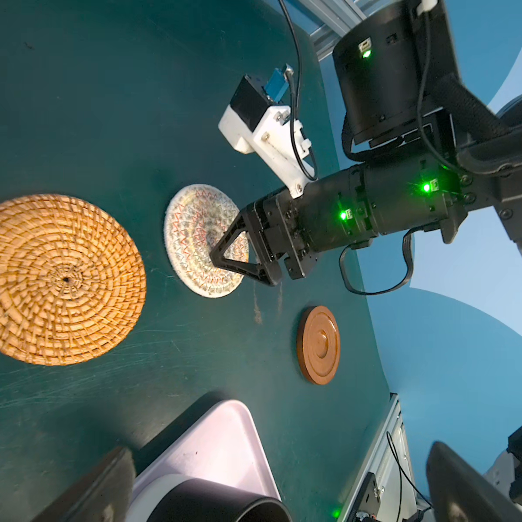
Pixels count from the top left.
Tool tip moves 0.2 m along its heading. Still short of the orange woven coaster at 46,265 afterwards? no
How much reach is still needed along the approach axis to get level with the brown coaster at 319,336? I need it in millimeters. 297 mm
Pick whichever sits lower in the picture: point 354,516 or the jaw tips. point 354,516
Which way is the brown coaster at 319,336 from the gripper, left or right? right
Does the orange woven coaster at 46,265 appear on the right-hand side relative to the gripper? no
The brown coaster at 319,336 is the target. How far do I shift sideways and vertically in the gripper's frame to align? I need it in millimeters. right: 62 mm, down: 167 mm
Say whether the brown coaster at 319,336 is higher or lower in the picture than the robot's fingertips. higher
